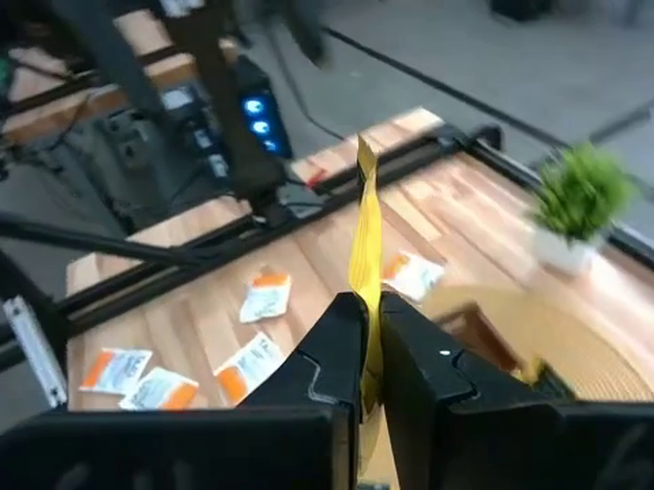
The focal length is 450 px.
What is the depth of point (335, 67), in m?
3.32
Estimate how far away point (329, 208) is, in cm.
74.3
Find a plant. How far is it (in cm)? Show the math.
Pixel: (587, 189)
Endpoints: (552, 165), (610, 223)
Span in pixels = √((610 - 552)² + (223 - 165)²) = 82 px
True span ≈ 9.0 cm
Depth = focal length × true span / span in pixels = 450 × 9.0 / 82 = 49.4 cm
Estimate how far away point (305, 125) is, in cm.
274.3
